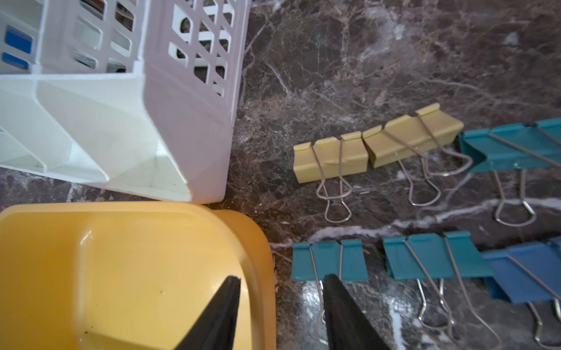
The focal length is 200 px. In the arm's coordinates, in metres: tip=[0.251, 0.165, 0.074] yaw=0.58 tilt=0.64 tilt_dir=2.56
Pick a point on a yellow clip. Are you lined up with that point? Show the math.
Yellow clip: at (326, 146)
Spot straight below the gripper: (299, 257)
Error right in the image ≈ 0.020 m
Error up in the image ≈ 0.076 m
Image right, in the arm's axes = (cos(yaw), sin(yaw)) = (cos(0.58), sin(0.58)) = (0.836, 0.548)
Image up, in the arm's axes = (-sin(yaw), cos(yaw)) = (-0.548, 0.836)
Move = error right × image right + error up × image up = 0.020 × (0.836, 0.548) + 0.076 × (-0.548, 0.836) = (-0.025, 0.074) m
Goal = tip + move = (0.251, 0.165) + (-0.025, 0.074) = (0.226, 0.239) m
Distance to move = √((-0.025)² + 0.074²) = 0.078 m
Lined up (within 0.02 m)? 0.078 ≥ 0.02, so no
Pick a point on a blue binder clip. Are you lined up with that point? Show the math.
Blue binder clip: at (427, 257)
Spot straight below the gripper: (299, 257)
Error right in the image ≈ 0.081 m
Error up in the image ≈ 0.007 m
Image right, in the arm's axes = (cos(yaw), sin(yaw)) = (cos(0.58), sin(0.58)) = (0.836, 0.548)
Image up, in the arm's axes = (-sin(yaw), cos(yaw)) = (-0.548, 0.836)
Move = error right × image right + error up × image up = 0.081 × (0.836, 0.548) + 0.007 × (-0.548, 0.836) = (0.064, 0.050) m
Goal = tip + move = (0.251, 0.165) + (0.064, 0.050) = (0.315, 0.215) m
Distance to move = √(0.064² + 0.050²) = 0.081 m
Lined up (within 0.02 m)? 0.081 ≥ 0.02, so no
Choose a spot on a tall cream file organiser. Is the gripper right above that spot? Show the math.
Tall cream file organiser: at (119, 74)
Spot straight below the gripper: (299, 257)
Error right in the image ≈ -0.073 m
Error up in the image ≈ 0.095 m
Image right, in the arm's axes = (cos(yaw), sin(yaw)) = (cos(0.58), sin(0.58)) = (0.836, 0.548)
Image up, in the arm's axes = (-sin(yaw), cos(yaw)) = (-0.548, 0.836)
Move = error right × image right + error up × image up = -0.073 × (0.836, 0.548) + 0.095 × (-0.548, 0.836) = (-0.113, 0.039) m
Goal = tip + move = (0.251, 0.165) + (-0.113, 0.039) = (0.138, 0.204) m
Distance to move = √((-0.113)² + 0.039²) = 0.120 m
Lined up (within 0.02 m)? 0.120 ≥ 0.02, so no
